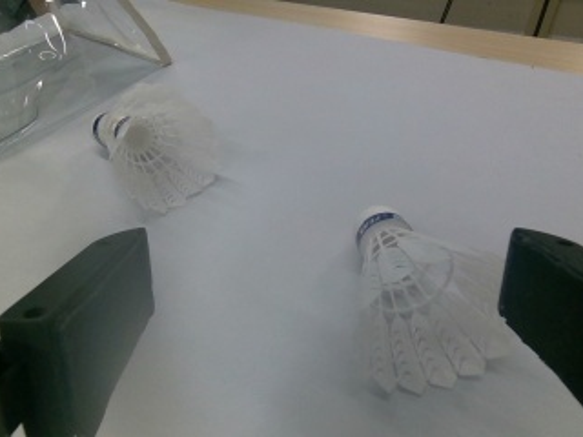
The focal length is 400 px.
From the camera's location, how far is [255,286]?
194 mm

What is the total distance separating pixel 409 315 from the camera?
17.0cm

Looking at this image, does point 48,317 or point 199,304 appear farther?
point 199,304

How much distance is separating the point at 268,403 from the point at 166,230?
0.384ft

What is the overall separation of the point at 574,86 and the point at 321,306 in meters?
0.251

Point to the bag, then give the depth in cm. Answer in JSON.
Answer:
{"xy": [13, 82], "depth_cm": 39.1}

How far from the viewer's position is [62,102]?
1.151 ft

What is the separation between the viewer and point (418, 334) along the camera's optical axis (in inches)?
6.53

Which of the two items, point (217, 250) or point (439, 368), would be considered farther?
point (217, 250)

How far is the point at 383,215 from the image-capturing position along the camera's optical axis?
181mm

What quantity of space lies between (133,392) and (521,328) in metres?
0.147

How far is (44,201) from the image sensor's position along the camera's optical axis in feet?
0.850

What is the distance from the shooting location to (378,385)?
154mm

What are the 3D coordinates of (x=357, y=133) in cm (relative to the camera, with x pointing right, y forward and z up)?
(4.5, 27.1, 5.8)

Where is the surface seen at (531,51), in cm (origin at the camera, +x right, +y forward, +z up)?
(21.7, 35.7, 15.1)

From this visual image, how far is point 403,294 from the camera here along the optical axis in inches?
6.82

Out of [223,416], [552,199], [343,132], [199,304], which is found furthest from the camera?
[343,132]

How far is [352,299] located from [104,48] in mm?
404
